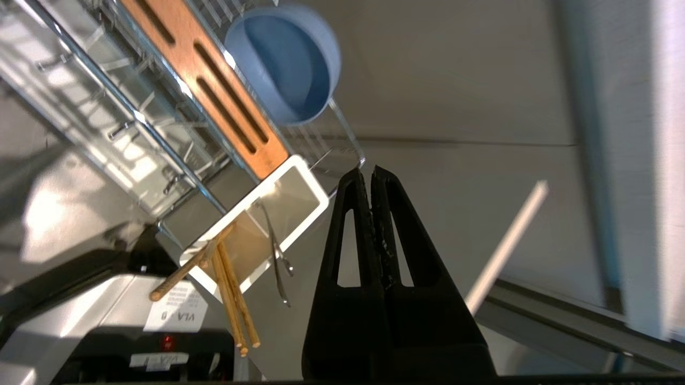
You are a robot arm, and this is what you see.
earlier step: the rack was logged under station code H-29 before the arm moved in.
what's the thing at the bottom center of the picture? a black robot gripper
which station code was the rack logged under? station code H-29
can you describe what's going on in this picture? a black gripper with two fingers points into a scene with a metal wire rack that holds a rounded container and a slotted wooden piece. a pale holder with some utensils sticking out hangs near the rack, and there's a silver and black device with labels on it in the corner. the background is mostly plain grey surfaces.
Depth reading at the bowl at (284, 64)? ~36.7 centimeters
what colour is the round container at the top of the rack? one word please blue
